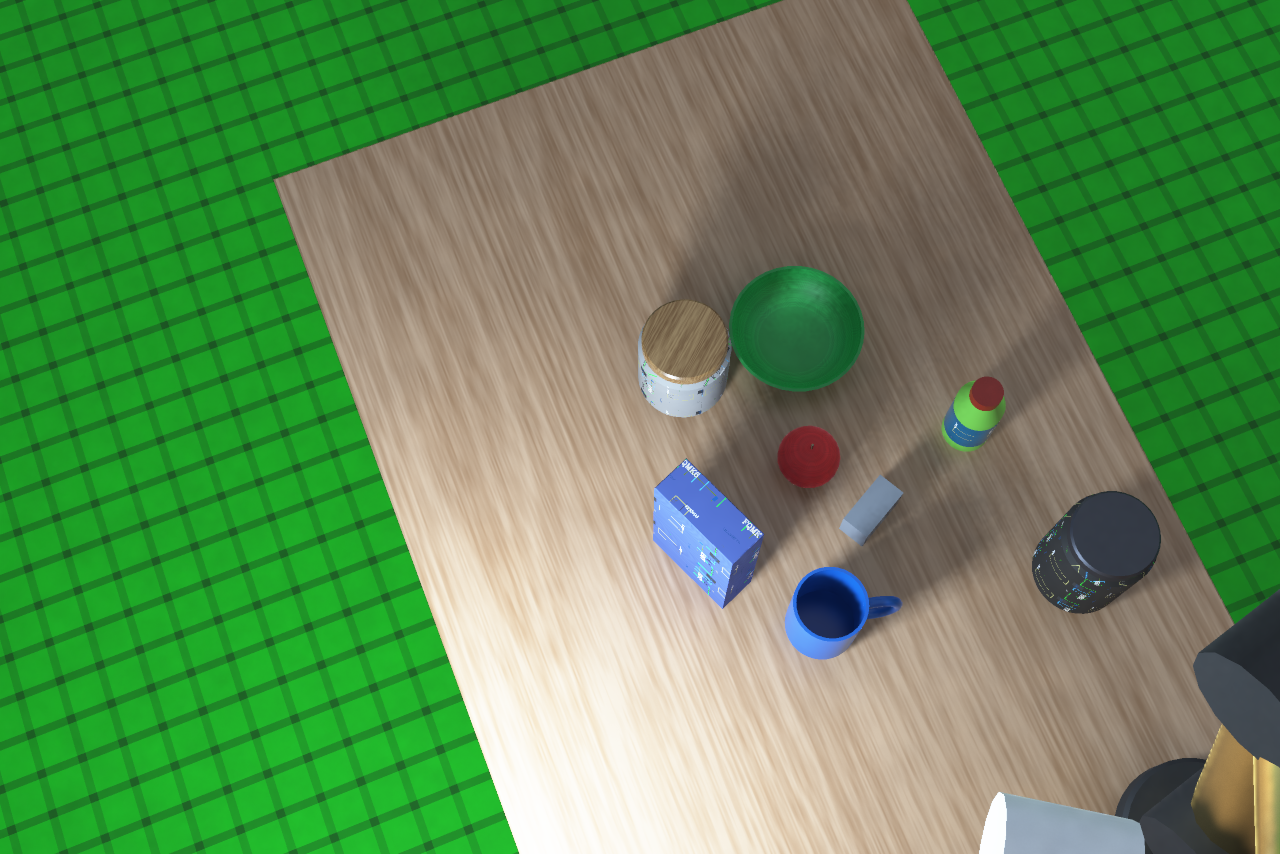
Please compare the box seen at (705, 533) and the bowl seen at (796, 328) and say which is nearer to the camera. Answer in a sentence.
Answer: The box is closer to the camera.
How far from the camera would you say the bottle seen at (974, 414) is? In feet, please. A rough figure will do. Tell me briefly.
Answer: Approximately 5 ft.
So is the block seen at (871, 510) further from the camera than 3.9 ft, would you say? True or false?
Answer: true
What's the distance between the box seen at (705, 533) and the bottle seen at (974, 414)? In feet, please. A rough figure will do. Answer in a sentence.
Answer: It's about 1 ft.
